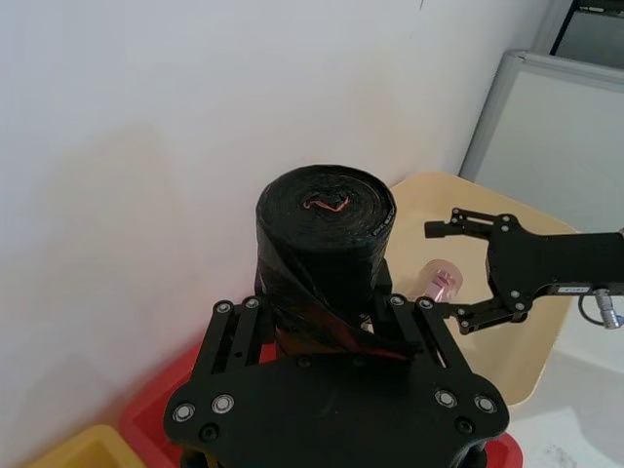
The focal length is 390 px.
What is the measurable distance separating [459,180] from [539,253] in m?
0.357

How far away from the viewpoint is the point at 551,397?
15.90 inches

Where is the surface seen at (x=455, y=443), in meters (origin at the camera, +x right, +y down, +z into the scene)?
(0.035, 0.050, 0.091)

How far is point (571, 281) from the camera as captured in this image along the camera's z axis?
27.0 cm

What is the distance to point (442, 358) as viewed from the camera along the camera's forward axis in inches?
5.10

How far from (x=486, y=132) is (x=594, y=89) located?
0.672 ft

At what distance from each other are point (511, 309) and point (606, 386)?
0.272m

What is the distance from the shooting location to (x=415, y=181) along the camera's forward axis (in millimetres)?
613

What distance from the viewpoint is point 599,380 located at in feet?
1.410

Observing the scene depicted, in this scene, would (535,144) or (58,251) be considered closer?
(58,251)

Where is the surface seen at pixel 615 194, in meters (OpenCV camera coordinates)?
(0.631, -0.085, 0.787)

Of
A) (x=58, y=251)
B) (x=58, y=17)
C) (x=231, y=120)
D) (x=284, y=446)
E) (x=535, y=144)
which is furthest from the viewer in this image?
(x=535, y=144)

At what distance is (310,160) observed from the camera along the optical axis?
0.363 metres

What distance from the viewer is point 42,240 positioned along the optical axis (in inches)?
7.45

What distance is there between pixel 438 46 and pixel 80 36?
45.6 centimetres

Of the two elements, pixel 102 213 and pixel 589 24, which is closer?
pixel 102 213

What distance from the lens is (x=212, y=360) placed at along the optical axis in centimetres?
12.9

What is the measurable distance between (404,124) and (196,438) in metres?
0.492

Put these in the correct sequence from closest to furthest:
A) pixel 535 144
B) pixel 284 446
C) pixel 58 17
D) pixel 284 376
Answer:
pixel 284 446, pixel 284 376, pixel 58 17, pixel 535 144

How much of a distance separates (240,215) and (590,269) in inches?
10.39

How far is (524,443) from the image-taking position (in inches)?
14.01

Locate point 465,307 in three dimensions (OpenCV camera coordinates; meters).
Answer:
(0.117, 0.055, 0.290)

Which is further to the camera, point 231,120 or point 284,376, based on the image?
point 231,120
